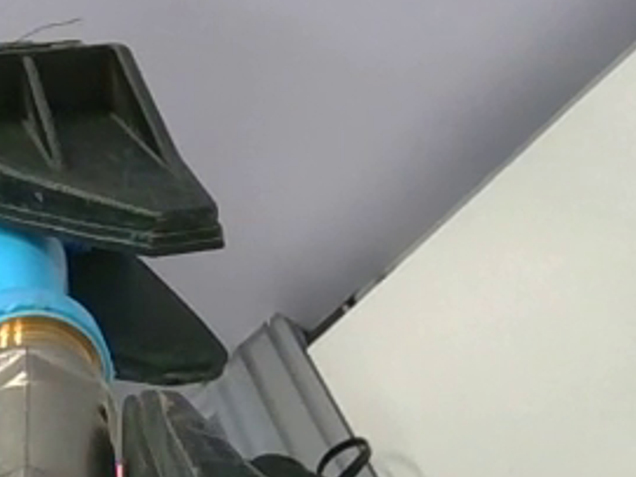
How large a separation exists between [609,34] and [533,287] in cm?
21.4

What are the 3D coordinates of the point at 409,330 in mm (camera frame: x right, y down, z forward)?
(60, 66, 758)

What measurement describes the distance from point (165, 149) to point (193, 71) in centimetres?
51.0

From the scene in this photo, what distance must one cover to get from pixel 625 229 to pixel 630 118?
0.090 metres

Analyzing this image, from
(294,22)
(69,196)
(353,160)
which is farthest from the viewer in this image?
(353,160)

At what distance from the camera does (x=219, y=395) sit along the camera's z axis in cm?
84.1

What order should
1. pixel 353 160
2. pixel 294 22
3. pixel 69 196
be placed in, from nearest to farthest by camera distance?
pixel 69 196, pixel 294 22, pixel 353 160

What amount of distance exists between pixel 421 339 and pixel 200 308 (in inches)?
7.09

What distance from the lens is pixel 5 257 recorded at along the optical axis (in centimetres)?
19.6

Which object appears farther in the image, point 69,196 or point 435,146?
point 435,146

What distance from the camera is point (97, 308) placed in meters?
0.214

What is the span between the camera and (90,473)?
0.404 ft

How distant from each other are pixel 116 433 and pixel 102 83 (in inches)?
5.02

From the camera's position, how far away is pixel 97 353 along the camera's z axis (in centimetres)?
15.7

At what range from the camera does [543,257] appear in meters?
0.720

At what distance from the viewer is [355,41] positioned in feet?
2.451

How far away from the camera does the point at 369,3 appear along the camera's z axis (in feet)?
2.415

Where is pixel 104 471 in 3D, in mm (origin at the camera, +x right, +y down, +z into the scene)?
(-27, 30, 126)

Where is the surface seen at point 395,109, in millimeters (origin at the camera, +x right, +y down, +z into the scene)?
(51, -94, 785)

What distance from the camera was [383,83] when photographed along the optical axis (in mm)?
771

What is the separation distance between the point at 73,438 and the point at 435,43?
0.669 metres
